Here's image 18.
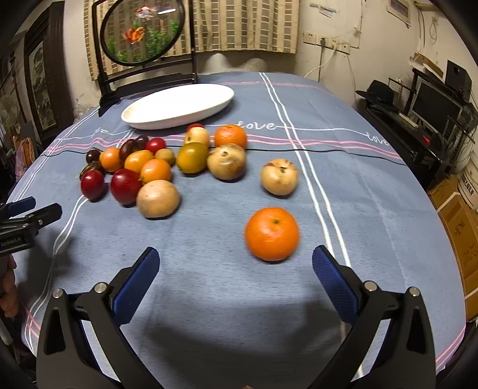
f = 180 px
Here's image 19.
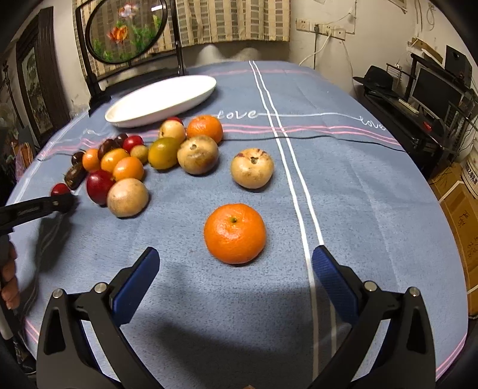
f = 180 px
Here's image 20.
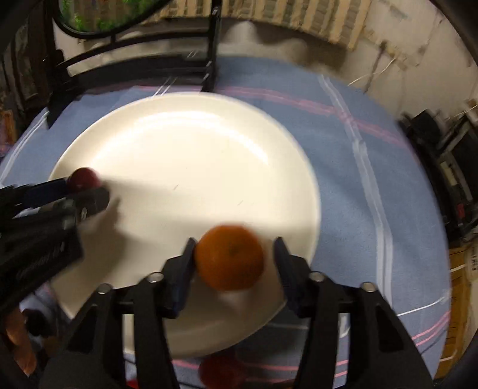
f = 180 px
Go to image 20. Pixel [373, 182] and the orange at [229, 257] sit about 19.7 centimetres from each other.
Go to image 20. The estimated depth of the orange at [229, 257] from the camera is 9.5 centimetres.
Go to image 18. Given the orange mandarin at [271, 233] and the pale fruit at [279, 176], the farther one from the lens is the pale fruit.
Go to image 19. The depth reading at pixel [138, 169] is 18.5 centimetres.
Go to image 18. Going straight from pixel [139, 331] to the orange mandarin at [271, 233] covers 12.9 centimetres.
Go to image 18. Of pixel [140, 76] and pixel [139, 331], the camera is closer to pixel [139, 331].
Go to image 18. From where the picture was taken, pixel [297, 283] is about 12.7 centimetres away.
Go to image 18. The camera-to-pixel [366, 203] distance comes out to 17.3 centimetres.
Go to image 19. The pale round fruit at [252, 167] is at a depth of 16.2 centimetres.
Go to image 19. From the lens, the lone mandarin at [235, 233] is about 11.3 centimetres away.
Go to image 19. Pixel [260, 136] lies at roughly 23.3 centimetres from the camera.
